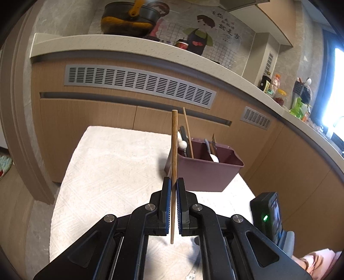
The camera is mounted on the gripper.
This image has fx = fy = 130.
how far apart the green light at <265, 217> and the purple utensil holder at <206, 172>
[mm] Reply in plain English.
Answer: The direct distance between the green light at <265, 217> and the purple utensil holder at <206, 172> works out to 188 mm.
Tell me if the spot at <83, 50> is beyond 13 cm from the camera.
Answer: Yes.
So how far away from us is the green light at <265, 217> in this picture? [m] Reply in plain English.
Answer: The z-distance from the camera to the green light at <265, 217> is 0.109 m.
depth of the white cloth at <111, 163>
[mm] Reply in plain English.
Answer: The range from the camera to the white cloth at <111, 163> is 318 mm.
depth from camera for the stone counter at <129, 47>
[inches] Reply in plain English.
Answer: Along the camera's viewing axis, the stone counter at <129, 47> is 12.2 in out.
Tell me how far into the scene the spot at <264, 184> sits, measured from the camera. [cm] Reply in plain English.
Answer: The z-distance from the camera to the spot at <264, 184> is 74.5 cm.
